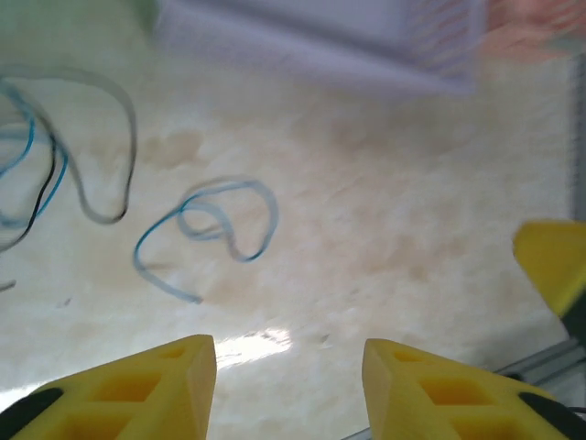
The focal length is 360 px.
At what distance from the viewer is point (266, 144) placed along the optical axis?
11.71 inches

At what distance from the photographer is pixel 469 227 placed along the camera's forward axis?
430mm

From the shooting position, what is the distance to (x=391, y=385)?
75 millimetres

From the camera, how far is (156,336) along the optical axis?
26.2 cm

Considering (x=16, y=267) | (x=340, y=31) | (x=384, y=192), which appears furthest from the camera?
(x=384, y=192)

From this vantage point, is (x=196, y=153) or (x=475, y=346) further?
(x=475, y=346)

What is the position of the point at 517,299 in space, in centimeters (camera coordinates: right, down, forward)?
(31.7, 10.5, 49.0)

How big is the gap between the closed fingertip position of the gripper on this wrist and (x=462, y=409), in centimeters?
4.4

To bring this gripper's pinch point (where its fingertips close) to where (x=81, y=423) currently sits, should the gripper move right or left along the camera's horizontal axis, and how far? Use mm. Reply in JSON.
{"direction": "left", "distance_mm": 36}

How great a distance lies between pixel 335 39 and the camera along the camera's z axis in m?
0.323

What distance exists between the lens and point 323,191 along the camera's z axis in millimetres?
326

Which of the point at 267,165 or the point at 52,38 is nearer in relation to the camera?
the point at 52,38

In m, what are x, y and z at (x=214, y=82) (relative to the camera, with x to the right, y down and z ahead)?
(-0.055, -0.107, 0.274)

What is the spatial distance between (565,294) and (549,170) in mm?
455

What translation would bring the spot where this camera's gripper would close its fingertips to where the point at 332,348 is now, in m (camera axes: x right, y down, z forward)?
(0.043, 0.084, 0.246)

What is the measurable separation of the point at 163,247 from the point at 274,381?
15.2 centimetres

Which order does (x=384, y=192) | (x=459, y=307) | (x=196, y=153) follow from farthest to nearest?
1. (x=459, y=307)
2. (x=384, y=192)
3. (x=196, y=153)

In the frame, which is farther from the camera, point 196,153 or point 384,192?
point 384,192

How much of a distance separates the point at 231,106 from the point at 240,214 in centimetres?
8.5

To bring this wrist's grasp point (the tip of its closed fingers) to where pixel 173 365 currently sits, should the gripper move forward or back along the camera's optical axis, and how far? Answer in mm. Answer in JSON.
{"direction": "back", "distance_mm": 19}

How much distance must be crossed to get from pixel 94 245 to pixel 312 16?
0.839 feet

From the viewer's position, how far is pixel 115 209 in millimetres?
245

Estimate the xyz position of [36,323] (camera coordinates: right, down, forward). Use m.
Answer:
(-0.159, 0.063, 0.226)

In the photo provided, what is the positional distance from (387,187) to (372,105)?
0.267 ft

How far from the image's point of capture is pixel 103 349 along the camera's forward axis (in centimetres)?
24.5

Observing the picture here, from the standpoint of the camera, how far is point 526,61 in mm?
456

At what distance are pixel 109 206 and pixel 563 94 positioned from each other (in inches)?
24.48
